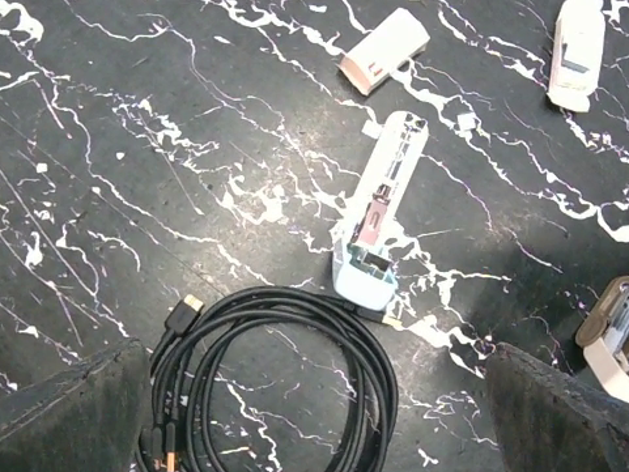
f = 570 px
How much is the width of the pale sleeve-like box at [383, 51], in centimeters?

roughly 2.9 centimeters

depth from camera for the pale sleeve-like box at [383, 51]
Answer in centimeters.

roughly 36.8 centimeters

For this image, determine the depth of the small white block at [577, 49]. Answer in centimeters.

roughly 39.3 centimeters

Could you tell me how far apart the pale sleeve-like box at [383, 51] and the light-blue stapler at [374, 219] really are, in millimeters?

roughly 115 millimeters

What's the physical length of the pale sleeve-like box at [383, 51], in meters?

roughly 0.061 meters

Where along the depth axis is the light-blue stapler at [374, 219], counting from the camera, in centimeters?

roughly 34.4 centimeters

